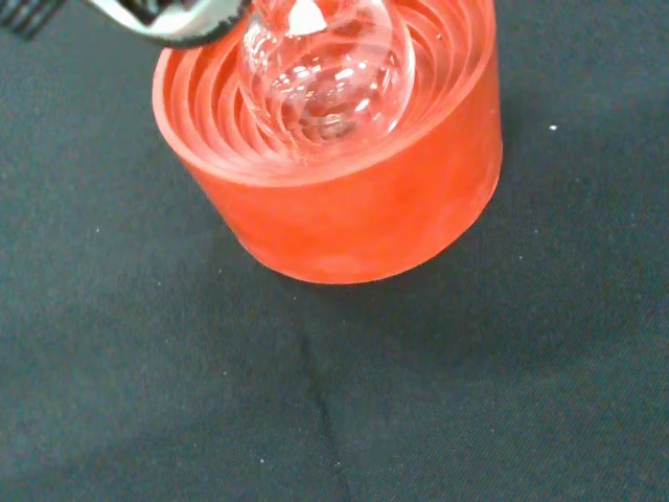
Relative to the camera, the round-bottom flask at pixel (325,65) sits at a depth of 16 cm.
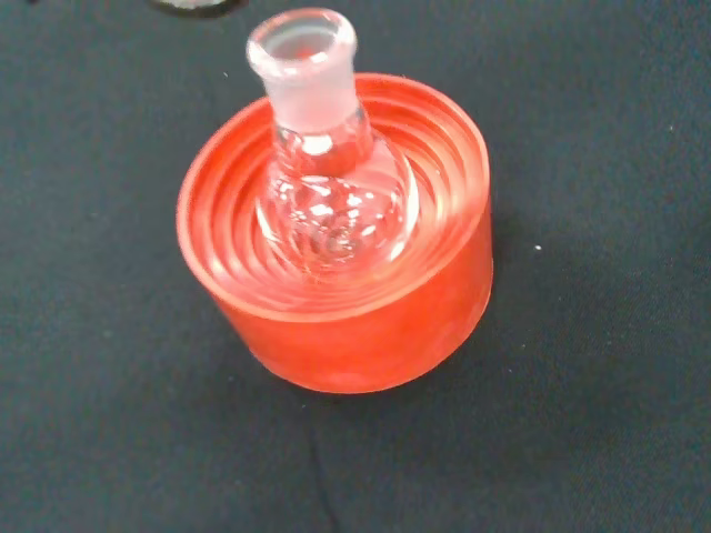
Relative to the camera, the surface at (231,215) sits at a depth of 21 cm.
